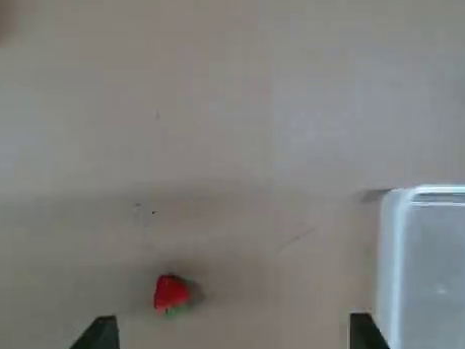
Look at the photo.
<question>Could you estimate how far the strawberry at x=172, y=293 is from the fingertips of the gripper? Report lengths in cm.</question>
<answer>Roughly 19.9 centimetres.</answer>
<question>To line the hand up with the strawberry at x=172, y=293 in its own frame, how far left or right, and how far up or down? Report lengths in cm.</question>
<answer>6.7 centimetres to the left; 6.5 centimetres down.</answer>
